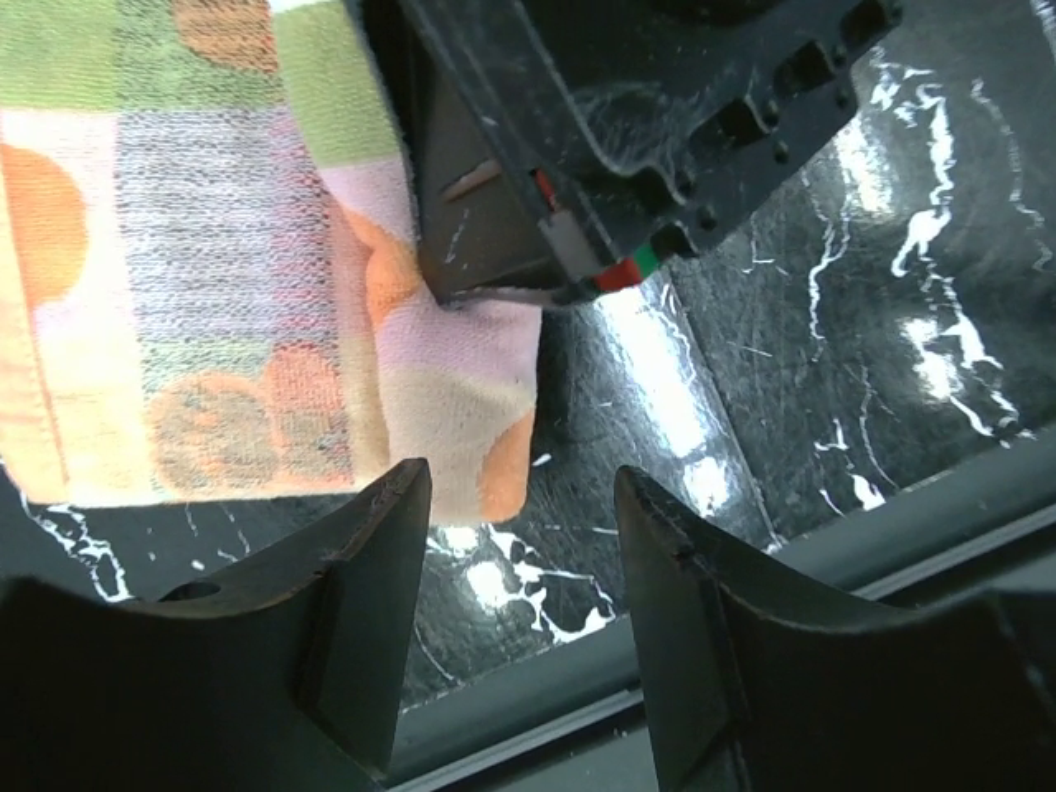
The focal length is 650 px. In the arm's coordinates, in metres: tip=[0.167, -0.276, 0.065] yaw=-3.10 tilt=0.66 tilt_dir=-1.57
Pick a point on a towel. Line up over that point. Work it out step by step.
Towel: at (225, 329)
Spot straight below the gripper: (519, 443)
Gap right in the image ≈ -0.082 m
Gap up in the image ≈ 0.031 m
Image right, in the arm's axes = (cos(yaw), sin(yaw)) = (cos(-3.10), sin(-3.10)) = (-0.999, -0.042)
Image up, in the arm's axes = (-sin(yaw), cos(yaw)) = (0.042, -0.999)
Move = gap right * image right + gap up * image up = -0.082 * (-0.999, -0.042) + 0.031 * (0.042, -0.999) = (0.083, -0.028) m
New position = tip + move = (0.167, -0.276) + (0.083, -0.028) = (0.250, -0.304) m
Distance to move = sqrt(0.083^2 + (-0.028)^2) = 0.088 m
Already lined up (within 0.02 m)? 0.088 >= 0.02, so no
